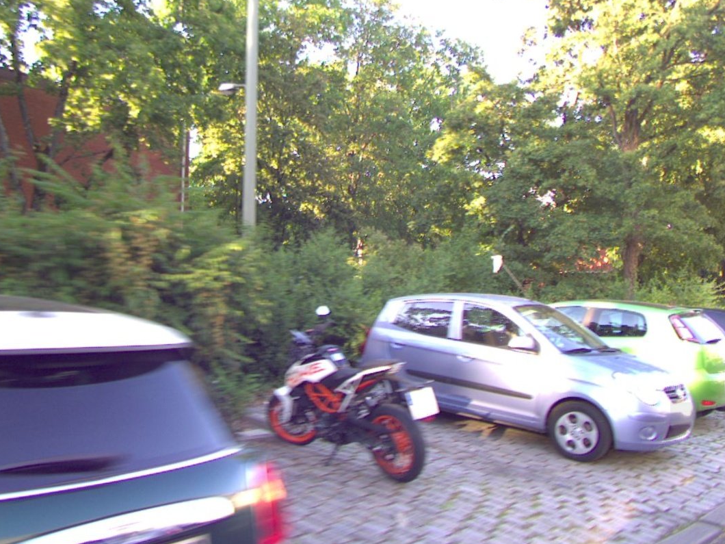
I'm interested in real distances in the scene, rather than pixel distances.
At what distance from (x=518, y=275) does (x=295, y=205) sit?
13.7m

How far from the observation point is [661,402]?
6776 mm

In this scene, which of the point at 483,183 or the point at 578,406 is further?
the point at 483,183

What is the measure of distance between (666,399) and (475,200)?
11.5 meters

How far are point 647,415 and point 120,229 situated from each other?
517cm

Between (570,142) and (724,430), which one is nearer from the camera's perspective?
(724,430)

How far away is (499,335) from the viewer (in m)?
8.52

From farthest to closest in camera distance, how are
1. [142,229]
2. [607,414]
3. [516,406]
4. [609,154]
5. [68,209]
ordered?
[609,154], [516,406], [607,414], [142,229], [68,209]

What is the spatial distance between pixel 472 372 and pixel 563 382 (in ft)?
3.14

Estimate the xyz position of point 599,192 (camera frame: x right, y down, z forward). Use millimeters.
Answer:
(5187, -1687, 16583)

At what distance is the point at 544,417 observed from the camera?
23.3 ft

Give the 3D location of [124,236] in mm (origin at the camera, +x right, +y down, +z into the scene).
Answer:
(-2245, -328, 6151)

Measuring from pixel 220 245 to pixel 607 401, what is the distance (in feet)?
12.9

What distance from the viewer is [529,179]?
633 inches

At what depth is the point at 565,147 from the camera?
1614cm

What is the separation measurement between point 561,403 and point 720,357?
2.80m

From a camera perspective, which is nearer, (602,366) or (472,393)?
(602,366)

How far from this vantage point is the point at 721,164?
19.2 metres

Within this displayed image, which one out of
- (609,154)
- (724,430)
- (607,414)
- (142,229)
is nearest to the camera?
(142,229)

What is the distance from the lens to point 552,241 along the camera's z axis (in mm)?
15245

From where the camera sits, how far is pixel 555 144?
53.4 feet

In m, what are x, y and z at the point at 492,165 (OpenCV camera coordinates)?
(2.80, -2.26, 16.10)

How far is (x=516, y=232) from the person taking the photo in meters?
17.2
